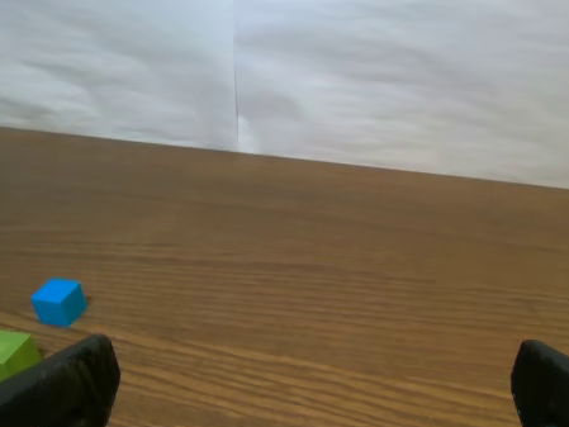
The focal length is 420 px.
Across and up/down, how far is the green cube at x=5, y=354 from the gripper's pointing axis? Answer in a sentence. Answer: The in-plane displacement from the gripper axis to the green cube at x=5, y=354 amounts to 20.5 cm to the left and 12.5 cm down.
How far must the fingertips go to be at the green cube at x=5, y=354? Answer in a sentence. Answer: From the end effector fingertips to the green cube at x=5, y=354 it is 27.0 cm.
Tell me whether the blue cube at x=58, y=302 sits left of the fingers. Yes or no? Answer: Yes.
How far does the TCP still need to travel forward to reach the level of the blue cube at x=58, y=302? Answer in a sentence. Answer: The remaining forward travel before the fingers are even with the blue cube at x=58, y=302 is 17.9 cm.
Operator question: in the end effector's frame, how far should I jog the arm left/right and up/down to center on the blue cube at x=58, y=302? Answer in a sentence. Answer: The alignment correction needed for the blue cube at x=58, y=302 in the tool frame is 20.0 cm to the left and 12.6 cm down.
